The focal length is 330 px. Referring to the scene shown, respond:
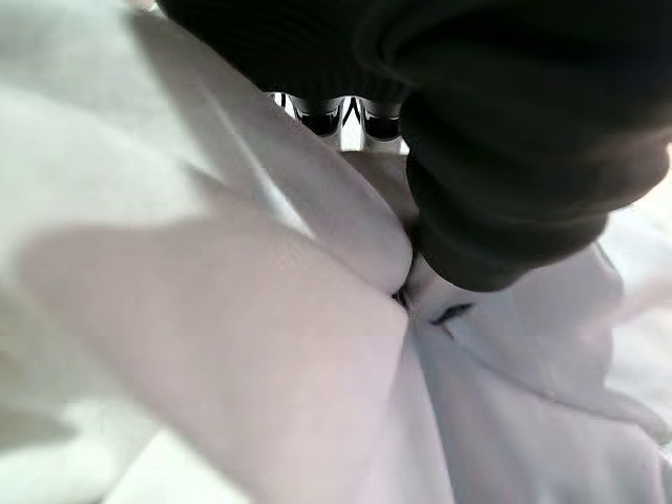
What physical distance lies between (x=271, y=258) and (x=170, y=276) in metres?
0.023

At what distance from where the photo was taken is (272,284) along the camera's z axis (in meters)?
0.083

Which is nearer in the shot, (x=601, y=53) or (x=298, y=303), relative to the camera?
(x=601, y=53)

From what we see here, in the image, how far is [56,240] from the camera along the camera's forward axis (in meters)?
0.066

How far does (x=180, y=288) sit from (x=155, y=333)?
11 millimetres

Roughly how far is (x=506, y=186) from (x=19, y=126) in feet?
0.319

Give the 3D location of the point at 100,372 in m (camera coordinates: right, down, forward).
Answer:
(-0.052, 0.022, 0.070)

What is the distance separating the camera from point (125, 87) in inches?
2.69

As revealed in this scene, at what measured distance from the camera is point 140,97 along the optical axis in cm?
6.9

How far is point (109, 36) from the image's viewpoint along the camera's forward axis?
2.60 inches

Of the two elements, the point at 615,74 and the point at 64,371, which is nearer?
the point at 615,74

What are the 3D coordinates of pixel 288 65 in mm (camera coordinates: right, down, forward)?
(-13, -49, 78)

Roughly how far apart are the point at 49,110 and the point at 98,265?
0.032 m

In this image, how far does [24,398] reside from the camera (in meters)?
0.072

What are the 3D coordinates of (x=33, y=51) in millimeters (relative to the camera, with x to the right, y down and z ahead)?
(-61, -43, 63)

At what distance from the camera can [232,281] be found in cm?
7.9

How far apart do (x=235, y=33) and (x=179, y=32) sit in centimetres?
1.2

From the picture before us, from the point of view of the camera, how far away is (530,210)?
0.219 ft

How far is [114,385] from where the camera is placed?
71 millimetres

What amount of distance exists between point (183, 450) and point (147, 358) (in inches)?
0.97

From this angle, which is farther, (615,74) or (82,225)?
(82,225)
